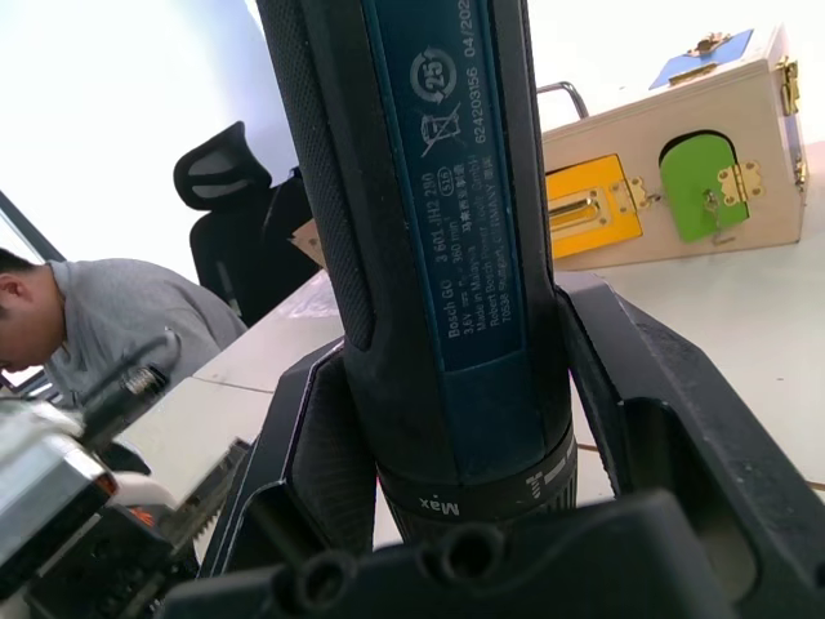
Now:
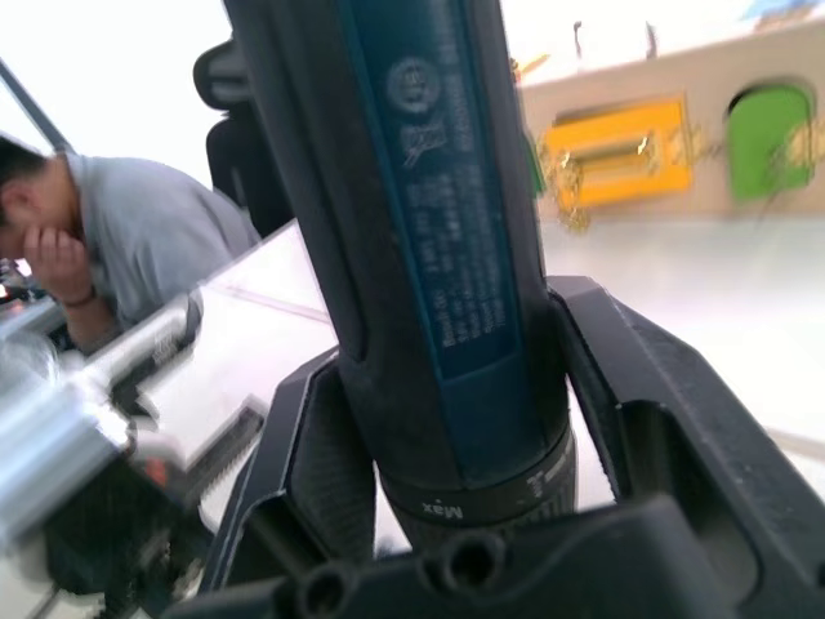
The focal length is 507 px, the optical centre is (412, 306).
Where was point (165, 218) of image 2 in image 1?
[152, 315]
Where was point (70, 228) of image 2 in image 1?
[57, 334]
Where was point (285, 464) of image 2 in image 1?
on the gripper
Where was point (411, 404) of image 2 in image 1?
on the gripper
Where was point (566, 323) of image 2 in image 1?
on the gripper
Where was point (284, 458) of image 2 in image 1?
on the gripper
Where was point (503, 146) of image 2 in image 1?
on the gripper
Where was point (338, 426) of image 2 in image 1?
on the gripper
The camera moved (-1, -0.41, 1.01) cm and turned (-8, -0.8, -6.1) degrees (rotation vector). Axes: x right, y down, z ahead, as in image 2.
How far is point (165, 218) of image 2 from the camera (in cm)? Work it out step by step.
Same point in image 1: (152, 315)
Lens distortion: small
Without the rotation = (152, 315) rotated by (8, 0.8, 6.1) degrees = (162, 217)
Disparity in x = 162 - 165 = -3 px, too small to triangulate
Estimated depth ≈ 85.5 cm
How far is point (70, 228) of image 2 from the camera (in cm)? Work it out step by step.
Same point in image 1: (57, 334)
Lens distortion: small
Without the rotation = (57, 334) rotated by (8, 0.8, 6.1) degrees = (68, 226)
Disparity in x = 68 - 70 = -2 px, too small to triangulate
Estimated depth ≈ 88.2 cm
